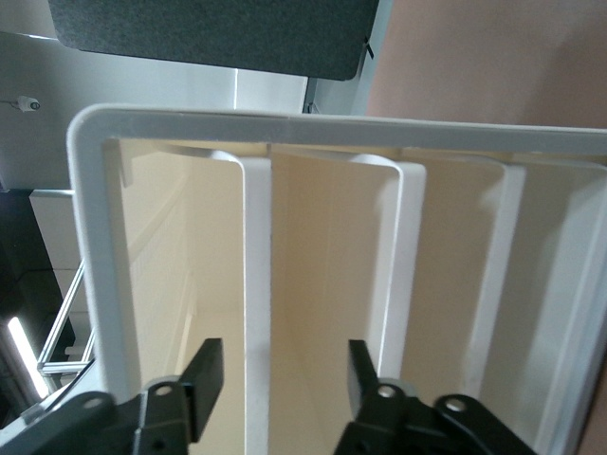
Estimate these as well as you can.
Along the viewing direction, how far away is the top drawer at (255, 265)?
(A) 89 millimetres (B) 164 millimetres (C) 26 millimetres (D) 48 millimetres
(B)
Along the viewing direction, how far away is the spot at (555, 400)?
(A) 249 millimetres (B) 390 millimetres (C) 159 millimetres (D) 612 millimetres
(A)
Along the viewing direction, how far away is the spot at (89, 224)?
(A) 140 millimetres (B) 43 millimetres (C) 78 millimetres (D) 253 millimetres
(A)
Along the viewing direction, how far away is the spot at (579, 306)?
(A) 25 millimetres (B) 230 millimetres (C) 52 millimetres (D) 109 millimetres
(B)
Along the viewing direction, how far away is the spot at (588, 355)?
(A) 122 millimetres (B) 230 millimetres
(B)
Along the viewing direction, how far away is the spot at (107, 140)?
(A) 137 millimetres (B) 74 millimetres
(A)
